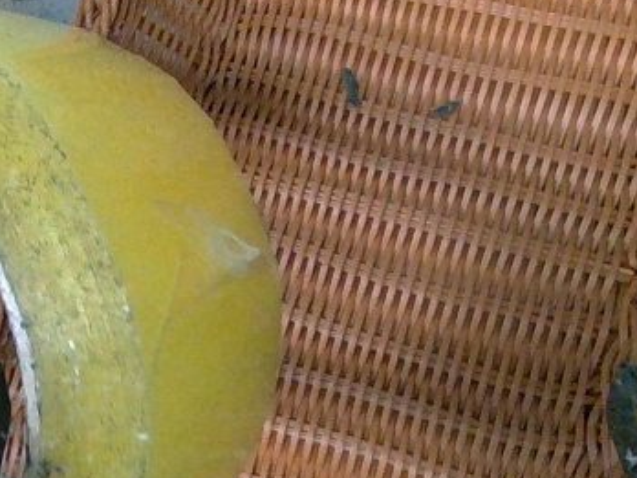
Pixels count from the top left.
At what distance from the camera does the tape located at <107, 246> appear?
about 8.0 cm
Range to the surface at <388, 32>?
about 29.0 cm
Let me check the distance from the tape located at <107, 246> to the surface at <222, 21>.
about 23.4 cm
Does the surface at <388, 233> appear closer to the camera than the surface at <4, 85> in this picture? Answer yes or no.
no
